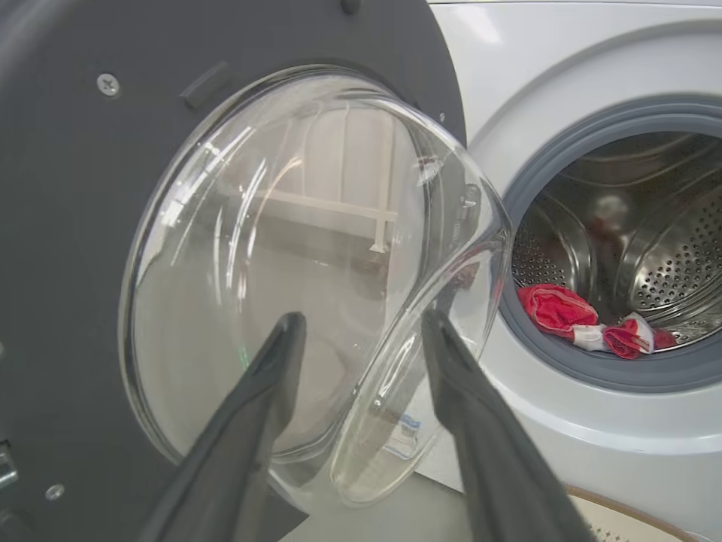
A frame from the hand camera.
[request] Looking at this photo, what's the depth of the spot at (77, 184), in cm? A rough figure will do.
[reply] 11 cm
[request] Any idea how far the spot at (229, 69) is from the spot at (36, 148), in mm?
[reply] 72 mm
